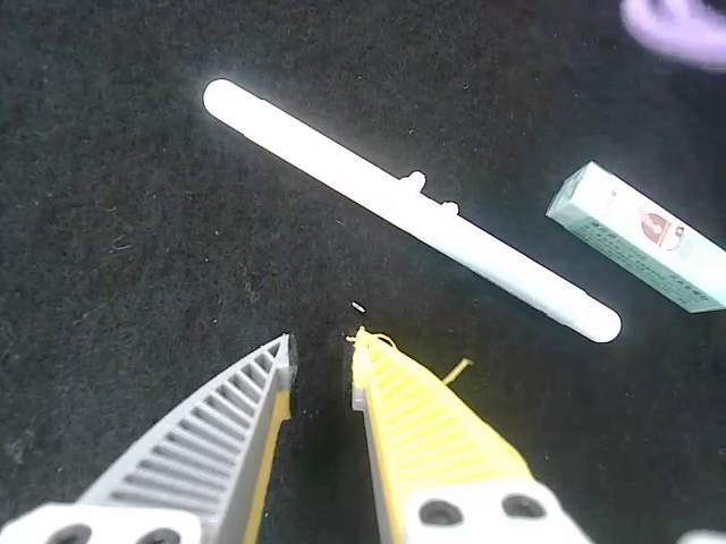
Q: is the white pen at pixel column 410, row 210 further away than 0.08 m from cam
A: Yes.
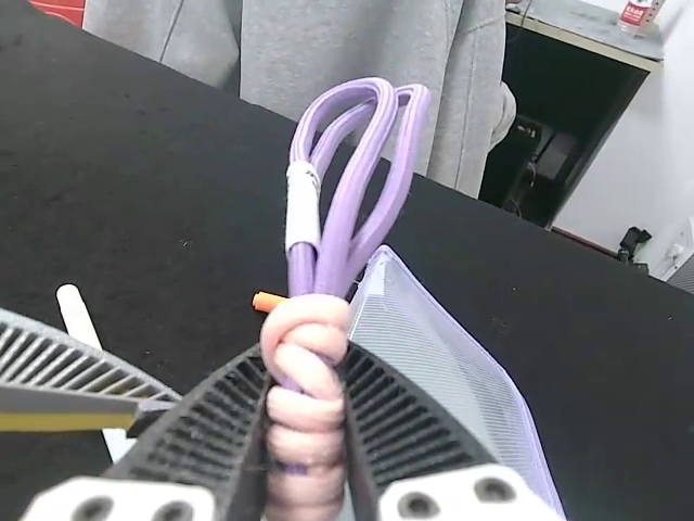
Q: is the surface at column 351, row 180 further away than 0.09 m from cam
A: Yes.
